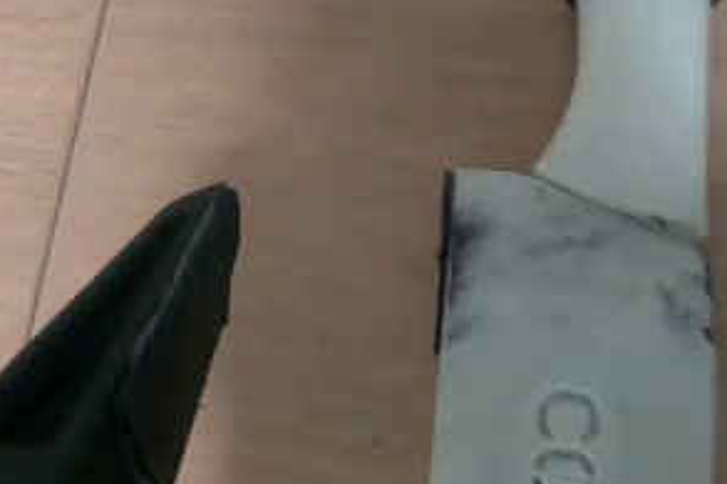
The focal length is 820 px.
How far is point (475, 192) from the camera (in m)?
0.132
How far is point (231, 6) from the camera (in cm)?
17.1
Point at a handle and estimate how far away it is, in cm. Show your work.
Location: (626, 152)
Endpoints: (575, 0), (711, 7)
Span in pixels = √((711 - 575)² + (7 - 0)²) = 136 px
Physical span ≈ 2.4 cm
Distance from the camera = focal length × physical span / span in pixels = 820 × 2.4 / 136 = 14.5 cm
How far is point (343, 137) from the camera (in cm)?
16.2
